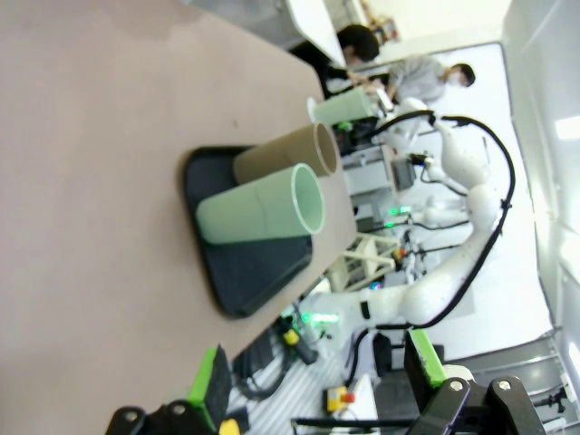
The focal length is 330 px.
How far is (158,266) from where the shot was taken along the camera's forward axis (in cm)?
37.2

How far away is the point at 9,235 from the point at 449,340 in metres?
3.485

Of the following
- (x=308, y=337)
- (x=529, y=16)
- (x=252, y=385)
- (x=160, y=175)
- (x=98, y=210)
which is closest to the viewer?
(x=98, y=210)

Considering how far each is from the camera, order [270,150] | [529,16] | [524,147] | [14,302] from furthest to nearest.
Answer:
[524,147]
[529,16]
[270,150]
[14,302]

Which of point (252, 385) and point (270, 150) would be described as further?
point (252, 385)

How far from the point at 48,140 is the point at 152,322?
0.231 metres

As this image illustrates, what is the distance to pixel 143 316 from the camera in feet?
1.108

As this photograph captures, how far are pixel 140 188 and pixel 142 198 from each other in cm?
1.1

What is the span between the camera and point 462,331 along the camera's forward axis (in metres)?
2.881

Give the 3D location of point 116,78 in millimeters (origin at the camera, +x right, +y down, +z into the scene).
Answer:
(-219, -181, 345)

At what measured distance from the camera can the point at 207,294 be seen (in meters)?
0.441

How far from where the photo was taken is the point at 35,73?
243mm

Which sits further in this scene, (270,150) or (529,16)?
(529,16)

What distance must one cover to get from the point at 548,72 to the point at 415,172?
1692 millimetres

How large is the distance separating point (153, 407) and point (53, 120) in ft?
1.083

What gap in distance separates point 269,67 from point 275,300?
21.07 inches

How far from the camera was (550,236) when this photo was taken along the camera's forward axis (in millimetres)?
2862

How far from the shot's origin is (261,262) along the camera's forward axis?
56.5 cm

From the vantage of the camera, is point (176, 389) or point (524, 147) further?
point (524, 147)

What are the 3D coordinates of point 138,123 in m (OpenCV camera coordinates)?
(-0.194, -0.126, 0.374)

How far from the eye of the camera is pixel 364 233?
2285 millimetres

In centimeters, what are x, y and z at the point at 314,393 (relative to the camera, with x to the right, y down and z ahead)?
(7.3, 53.8, 95.1)

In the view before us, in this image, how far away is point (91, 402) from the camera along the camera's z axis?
25.0 cm
